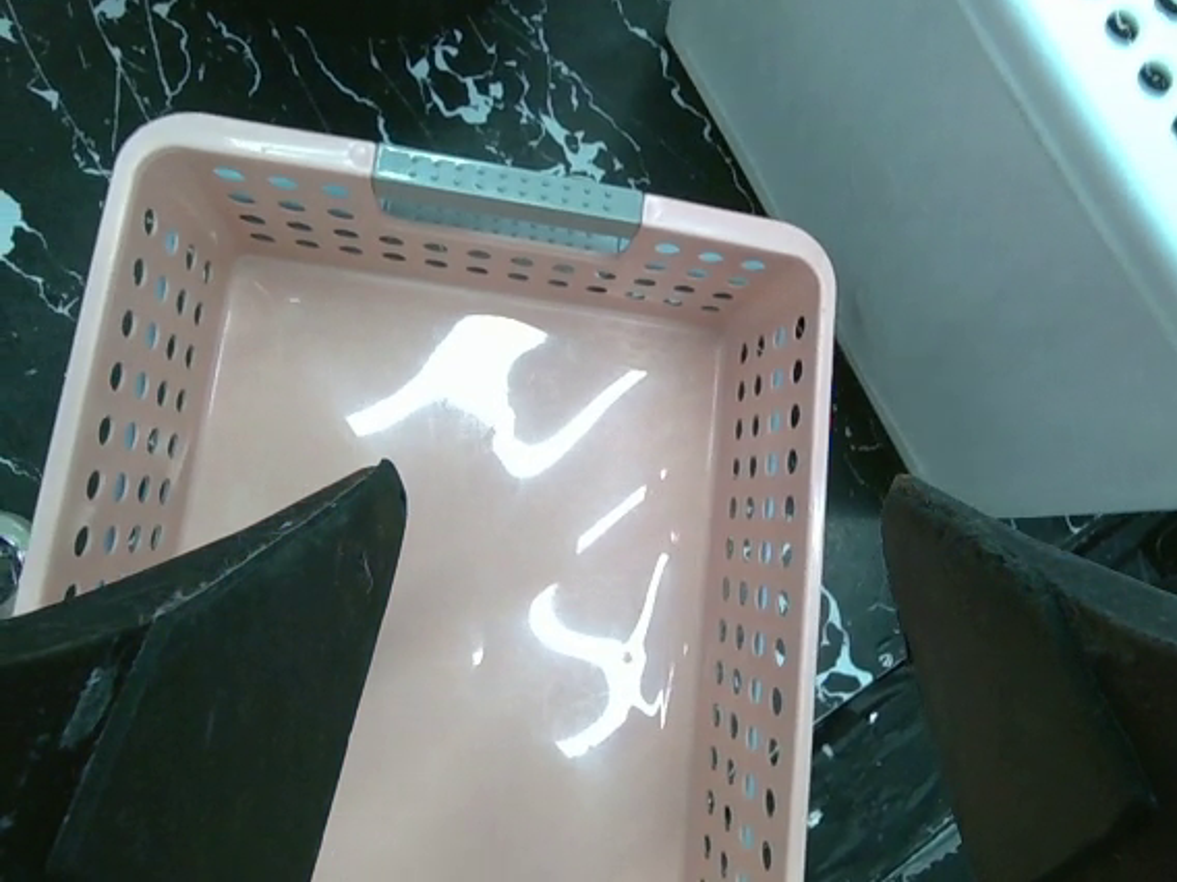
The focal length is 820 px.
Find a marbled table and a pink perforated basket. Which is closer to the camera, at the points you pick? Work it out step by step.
Marbled table: pixel (604, 56), depth ≈ 38.2 cm
Pink perforated basket: pixel (272, 408), depth ≈ 29.4 cm
Depths: 29.4 < 38.2
Closer to the camera: pink perforated basket
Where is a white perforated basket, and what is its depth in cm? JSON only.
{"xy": [1037, 199], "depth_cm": 21.7}
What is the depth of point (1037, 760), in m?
0.089
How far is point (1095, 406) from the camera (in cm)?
23.6
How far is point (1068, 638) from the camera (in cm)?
8.3
